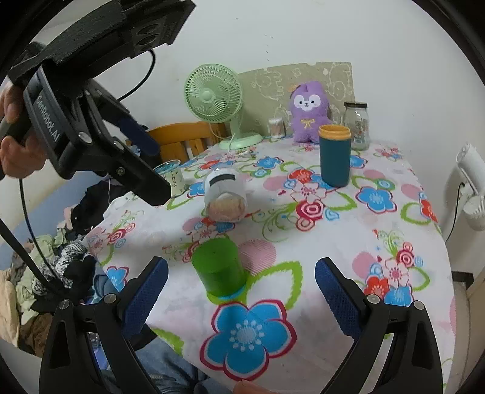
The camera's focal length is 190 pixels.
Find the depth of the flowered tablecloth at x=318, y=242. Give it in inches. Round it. 9 inches
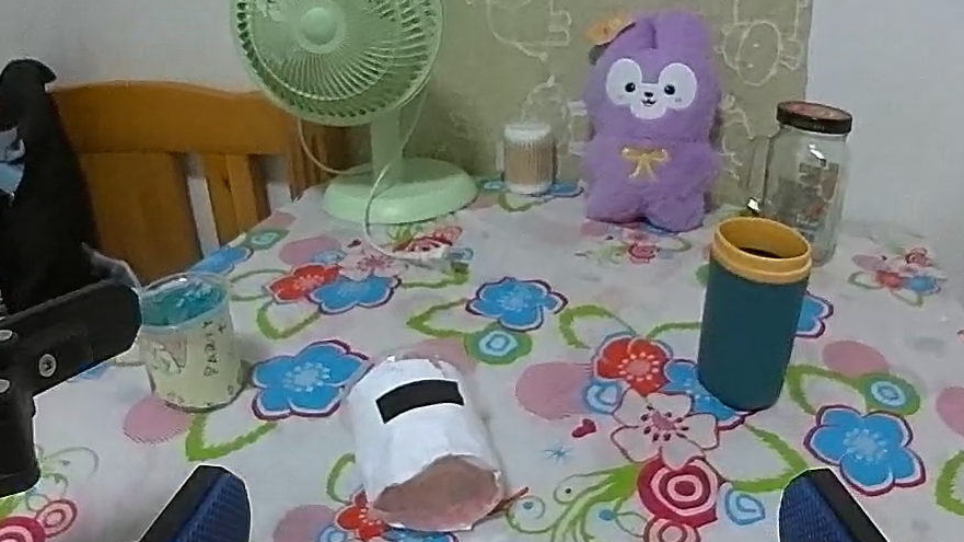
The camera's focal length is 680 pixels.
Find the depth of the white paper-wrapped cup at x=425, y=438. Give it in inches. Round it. 12 inches
